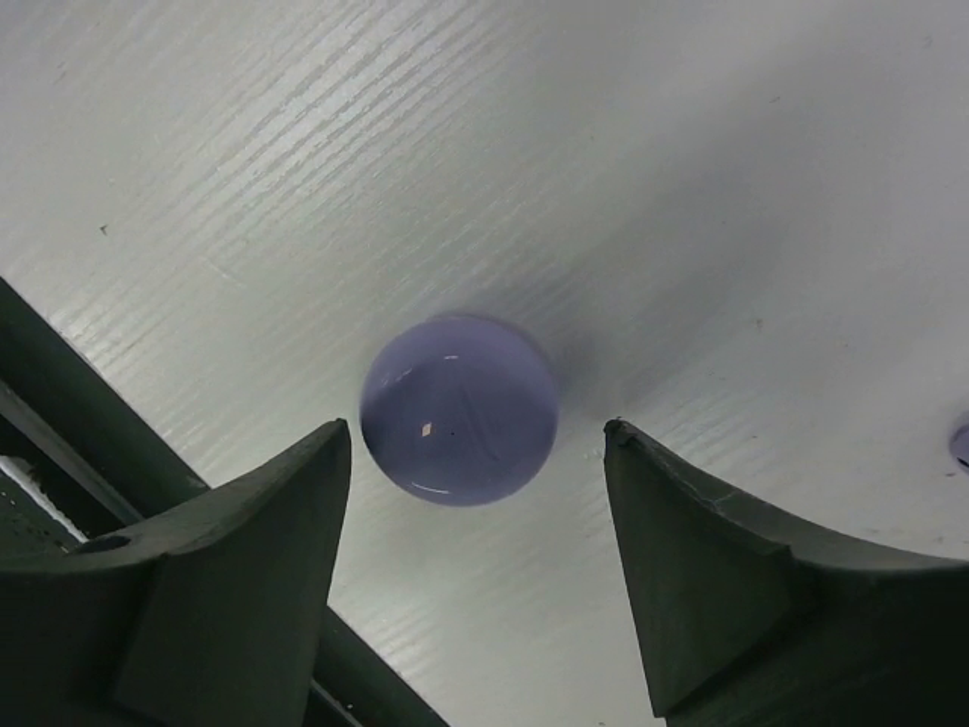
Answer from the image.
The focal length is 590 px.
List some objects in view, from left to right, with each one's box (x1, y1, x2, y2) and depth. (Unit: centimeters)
- purple round object: [360, 317, 559, 506]; 13.4 cm
- purple round object: [949, 426, 969, 473]; 15.1 cm

